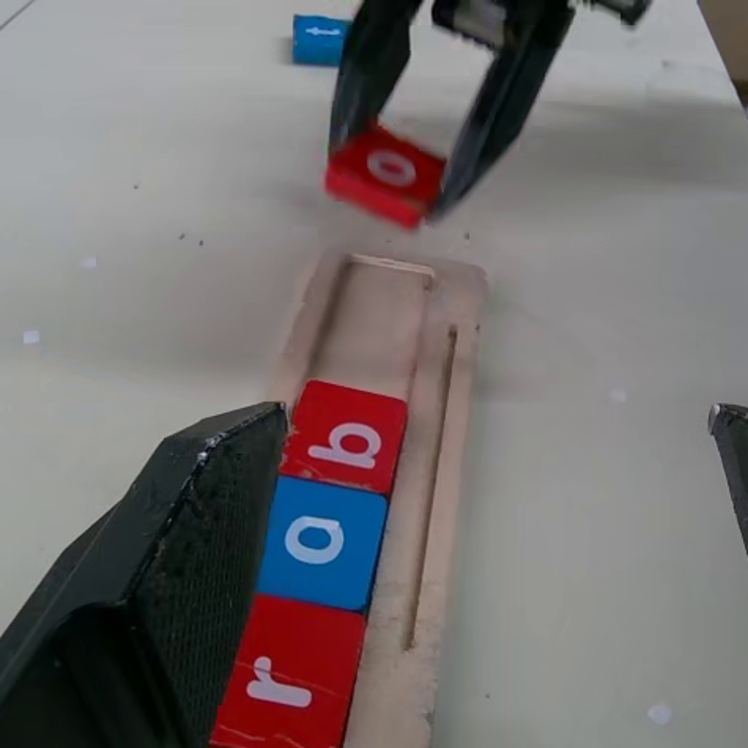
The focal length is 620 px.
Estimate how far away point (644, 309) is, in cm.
22.9
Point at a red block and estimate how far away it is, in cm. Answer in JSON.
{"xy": [383, 174], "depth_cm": 18.3}
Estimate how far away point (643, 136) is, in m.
0.303
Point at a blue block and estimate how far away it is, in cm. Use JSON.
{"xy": [323, 542], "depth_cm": 15.1}
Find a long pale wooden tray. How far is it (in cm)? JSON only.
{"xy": [386, 326], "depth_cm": 20.4}
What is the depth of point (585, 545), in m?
0.169
